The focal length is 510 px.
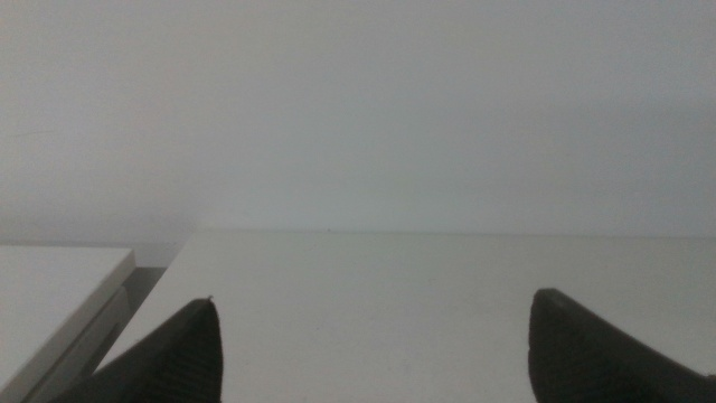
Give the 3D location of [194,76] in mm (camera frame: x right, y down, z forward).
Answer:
(-195, -147, 584)

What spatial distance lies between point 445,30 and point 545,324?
1.648ft

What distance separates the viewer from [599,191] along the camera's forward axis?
63.3 centimetres

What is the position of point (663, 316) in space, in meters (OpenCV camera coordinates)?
(0.291, 0.109, 0.492)

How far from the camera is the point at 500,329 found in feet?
1.540

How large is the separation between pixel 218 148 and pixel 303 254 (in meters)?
0.167

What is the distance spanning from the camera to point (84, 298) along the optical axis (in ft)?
1.643

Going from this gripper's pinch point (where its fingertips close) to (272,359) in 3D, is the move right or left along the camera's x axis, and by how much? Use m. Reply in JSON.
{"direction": "left", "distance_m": 0.080}

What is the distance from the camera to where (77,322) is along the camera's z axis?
0.481m

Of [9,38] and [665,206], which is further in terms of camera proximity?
[665,206]

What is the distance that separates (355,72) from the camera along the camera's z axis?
0.579 metres

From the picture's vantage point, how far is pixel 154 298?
0.511m

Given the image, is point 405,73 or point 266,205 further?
point 266,205

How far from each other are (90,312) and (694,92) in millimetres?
691

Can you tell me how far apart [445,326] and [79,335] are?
1.136 ft

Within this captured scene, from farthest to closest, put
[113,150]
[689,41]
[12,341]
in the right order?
1. [113,150]
2. [689,41]
3. [12,341]

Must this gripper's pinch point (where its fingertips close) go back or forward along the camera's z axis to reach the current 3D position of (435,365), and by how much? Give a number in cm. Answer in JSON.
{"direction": "forward", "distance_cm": 30.2}

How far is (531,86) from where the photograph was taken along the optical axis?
580mm

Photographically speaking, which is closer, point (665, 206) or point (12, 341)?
point (12, 341)

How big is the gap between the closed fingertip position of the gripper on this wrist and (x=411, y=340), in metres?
0.347

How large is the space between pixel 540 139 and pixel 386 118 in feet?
0.611

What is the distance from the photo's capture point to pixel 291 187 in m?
0.638

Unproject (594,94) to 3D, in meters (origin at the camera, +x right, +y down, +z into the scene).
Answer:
(0.264, -0.125, 0.581)

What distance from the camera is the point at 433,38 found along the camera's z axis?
0.563m

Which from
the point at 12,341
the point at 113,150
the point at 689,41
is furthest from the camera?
the point at 113,150

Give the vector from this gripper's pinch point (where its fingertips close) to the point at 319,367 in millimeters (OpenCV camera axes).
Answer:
(-40, 105, 296)
